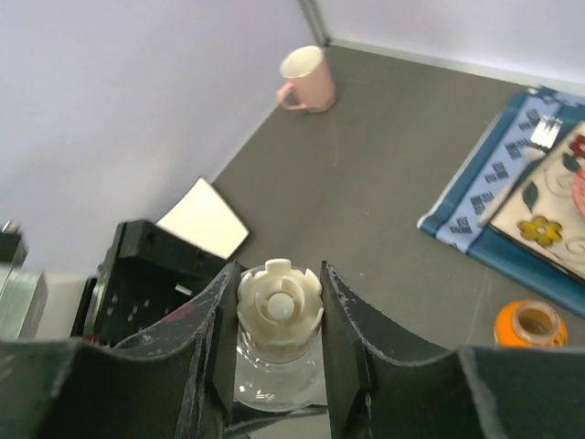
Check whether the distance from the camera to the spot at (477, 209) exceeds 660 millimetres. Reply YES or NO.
NO
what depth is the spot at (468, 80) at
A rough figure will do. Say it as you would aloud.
six hundred forty-two millimetres
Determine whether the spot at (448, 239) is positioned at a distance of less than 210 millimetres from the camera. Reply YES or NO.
NO
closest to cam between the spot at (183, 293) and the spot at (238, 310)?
the spot at (238, 310)
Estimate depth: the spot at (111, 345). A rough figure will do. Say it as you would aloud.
one hundred sixty-nine millimetres
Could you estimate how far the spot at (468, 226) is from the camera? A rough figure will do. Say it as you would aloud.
five hundred sixteen millimetres
